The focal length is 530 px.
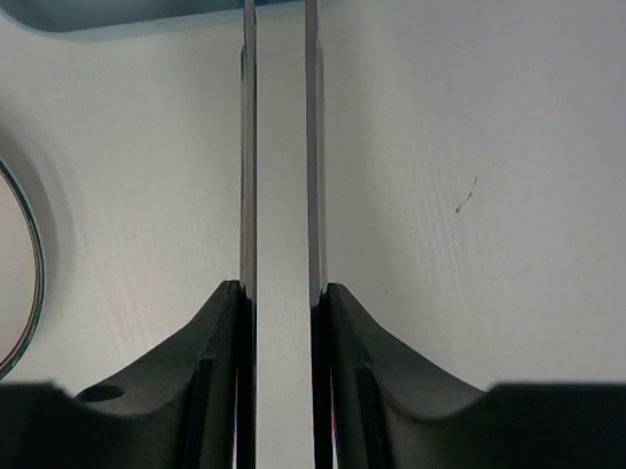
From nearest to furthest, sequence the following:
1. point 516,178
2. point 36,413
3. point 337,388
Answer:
point 36,413, point 337,388, point 516,178

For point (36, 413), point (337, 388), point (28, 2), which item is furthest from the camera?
point (28, 2)

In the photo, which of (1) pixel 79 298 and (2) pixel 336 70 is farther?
(1) pixel 79 298

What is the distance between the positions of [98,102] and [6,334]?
0.15 metres

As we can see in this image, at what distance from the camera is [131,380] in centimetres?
8.1

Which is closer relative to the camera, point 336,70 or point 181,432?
point 181,432

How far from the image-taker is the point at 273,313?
1.055 ft

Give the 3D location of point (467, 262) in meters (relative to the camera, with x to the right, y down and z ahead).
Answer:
(0.091, 0.017, 0.315)

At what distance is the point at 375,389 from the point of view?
3.01 inches

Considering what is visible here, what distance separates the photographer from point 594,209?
1.010 feet

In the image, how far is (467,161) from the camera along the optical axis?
0.982 ft

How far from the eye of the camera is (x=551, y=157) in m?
0.30

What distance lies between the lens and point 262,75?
284mm

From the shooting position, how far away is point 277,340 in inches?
12.85

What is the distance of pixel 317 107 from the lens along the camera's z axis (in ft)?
0.95

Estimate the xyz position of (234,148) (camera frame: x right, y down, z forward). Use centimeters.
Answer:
(-4.5, -4.8, 29.5)

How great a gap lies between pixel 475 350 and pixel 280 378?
0.12m

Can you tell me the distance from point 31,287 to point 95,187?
0.226 feet

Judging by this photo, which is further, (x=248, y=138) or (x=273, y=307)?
(x=273, y=307)

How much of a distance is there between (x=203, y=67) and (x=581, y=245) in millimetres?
240

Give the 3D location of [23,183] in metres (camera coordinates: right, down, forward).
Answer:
(-0.170, -0.030, 0.297)

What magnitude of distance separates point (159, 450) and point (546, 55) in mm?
298

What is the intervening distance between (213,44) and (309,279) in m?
0.14
